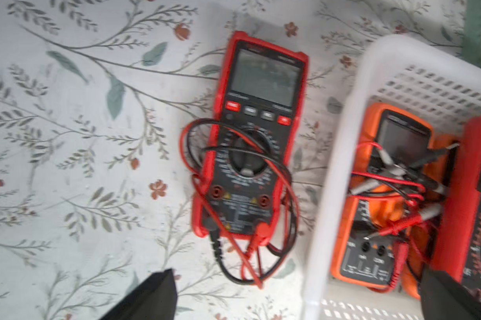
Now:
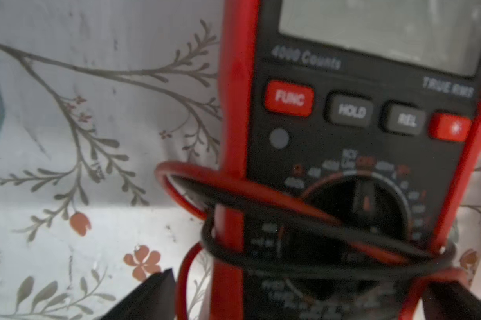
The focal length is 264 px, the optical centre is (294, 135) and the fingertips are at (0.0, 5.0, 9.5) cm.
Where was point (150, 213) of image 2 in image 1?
[167, 164]
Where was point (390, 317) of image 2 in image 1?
[268, 192]
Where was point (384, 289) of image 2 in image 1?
[265, 176]
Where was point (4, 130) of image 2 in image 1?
[118, 117]
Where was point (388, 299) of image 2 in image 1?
[267, 182]
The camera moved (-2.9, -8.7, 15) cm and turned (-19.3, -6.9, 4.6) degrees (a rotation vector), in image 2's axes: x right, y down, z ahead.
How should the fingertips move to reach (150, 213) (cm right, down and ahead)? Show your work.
In image 1: (167, 164)
Lens distortion: small
Without the rotation = (167, 164) rotated by (19.3, 6.9, -4.6) degrees = (202, 83)
Shift in y = 83 - 213 = -130 px
Pixels from centre = 83 - 135 = -52 px
Depth = (focal length · move down - pixels from centre · move ahead) / shift = (264 · (-8.7) - (-52) · 15) / (-130) = (-2296.8 - (-780)) / (-130) = -1516.8 / (-130) = 11.7 cm
Right of the camera ≈ -6.4 cm
Down from the camera ≈ 3.2 cm
Offset = (right, down, depth) - fingertips = (-6.4, 3.2, 11.7) - (0.0, 5.0, 9.5) = (-6.4, -1.8, 2.2) cm
Between the fingers? no
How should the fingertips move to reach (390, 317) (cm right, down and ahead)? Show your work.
In image 1: (268, 192)
Lens distortion: small
Without the rotation = (268, 192) rotated by (19.3, 6.9, -4.6) degrees = (301, 103)
Shift in y = 103 - 317 = -214 px
Pixels from centre = 103 - 135 = -32 px
Depth = (focal length · move down - pixels from centre · move ahead) / shift = (264 · (-8.7) - (-32) · 15) / (-214) = (-2296.8 - (-480)) / (-214) = -1816.8 / (-214) = 8.5 cm
Right of the camera ≈ 3.1 cm
Down from the camera ≈ 5.5 cm
Offset = (right, down, depth) - fingertips = (3.1, 5.5, 8.5) - (0.0, 5.0, 9.5) = (3.1, 0.5, -1.0) cm
Between the fingers? maybe
